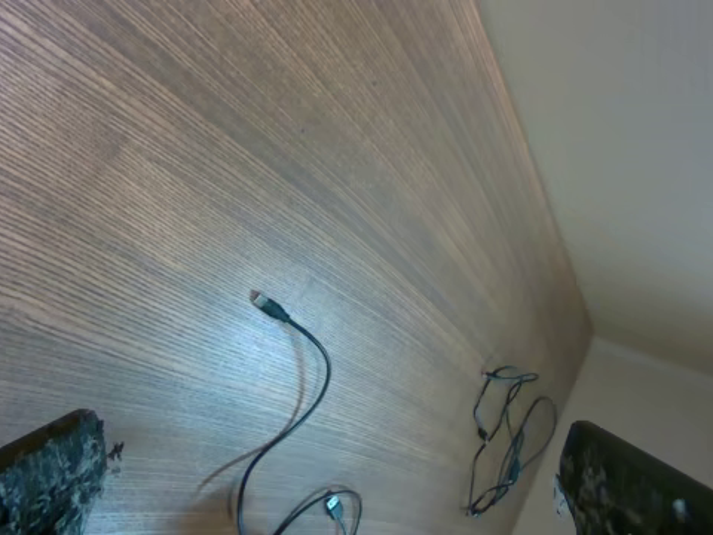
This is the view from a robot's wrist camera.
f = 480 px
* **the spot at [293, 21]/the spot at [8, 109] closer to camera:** The spot at [8, 109].
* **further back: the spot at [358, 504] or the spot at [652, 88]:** The spot at [358, 504].
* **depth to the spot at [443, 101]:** 42.1 cm.
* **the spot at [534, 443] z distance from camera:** 95.9 cm.
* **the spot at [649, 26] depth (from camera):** 36.9 cm.
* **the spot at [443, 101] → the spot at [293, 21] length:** 17.7 cm.
